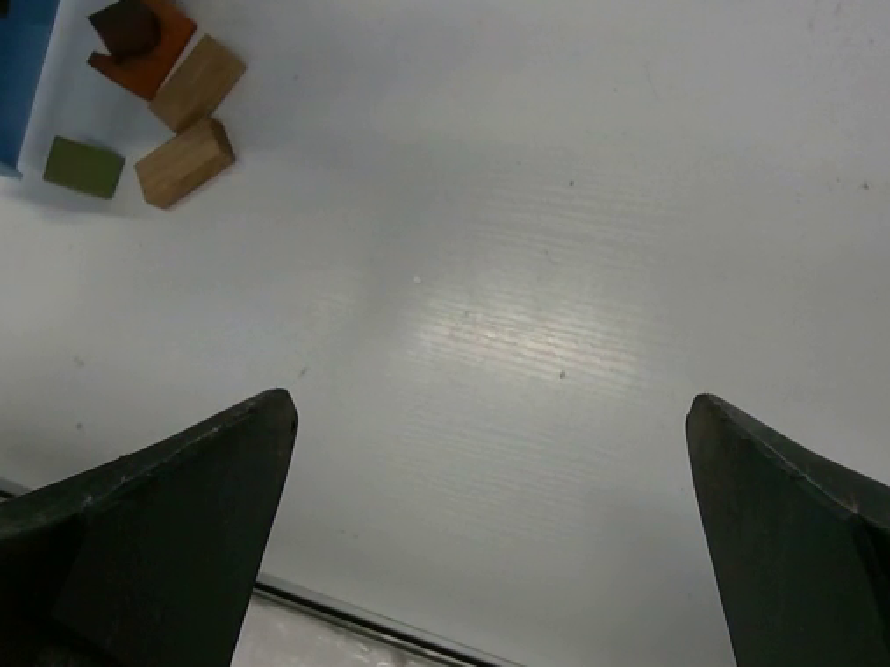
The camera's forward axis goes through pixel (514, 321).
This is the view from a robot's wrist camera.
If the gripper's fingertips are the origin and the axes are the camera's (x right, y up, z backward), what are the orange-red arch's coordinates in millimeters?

(-224, 179, -283)

